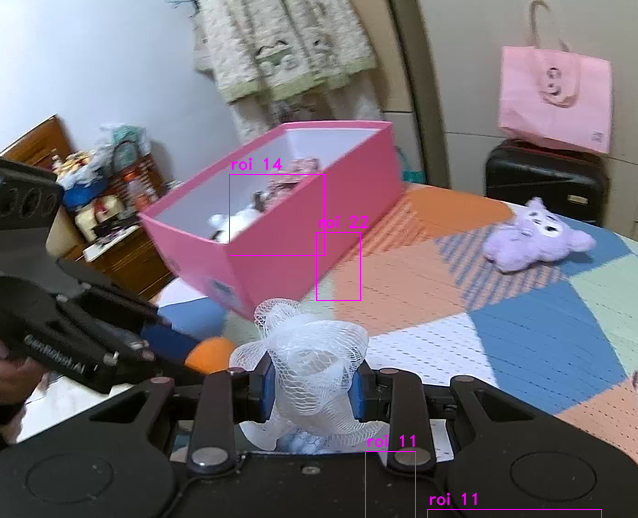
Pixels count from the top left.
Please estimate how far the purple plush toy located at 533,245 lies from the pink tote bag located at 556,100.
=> It comes to 26.0 inches.
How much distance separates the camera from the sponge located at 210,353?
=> About 7.5 inches.
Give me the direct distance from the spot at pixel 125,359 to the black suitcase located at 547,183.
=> approx 35.7 inches
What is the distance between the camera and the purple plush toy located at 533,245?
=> The depth is 11.3 inches.
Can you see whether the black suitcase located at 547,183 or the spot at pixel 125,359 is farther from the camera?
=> The black suitcase located at 547,183 is more distant.
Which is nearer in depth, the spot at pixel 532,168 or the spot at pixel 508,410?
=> The spot at pixel 508,410 is closer.
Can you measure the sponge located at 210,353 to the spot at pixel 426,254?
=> ~10.2 inches
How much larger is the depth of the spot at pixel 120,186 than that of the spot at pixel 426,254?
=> 32.7 inches.
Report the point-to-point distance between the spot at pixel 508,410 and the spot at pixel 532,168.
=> It comes to 34.1 inches.
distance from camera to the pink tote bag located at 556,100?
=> 25.4 inches.
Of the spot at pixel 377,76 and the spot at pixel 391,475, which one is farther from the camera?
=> It would be the spot at pixel 377,76.
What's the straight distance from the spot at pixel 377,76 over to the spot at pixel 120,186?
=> It's about 43.6 inches.
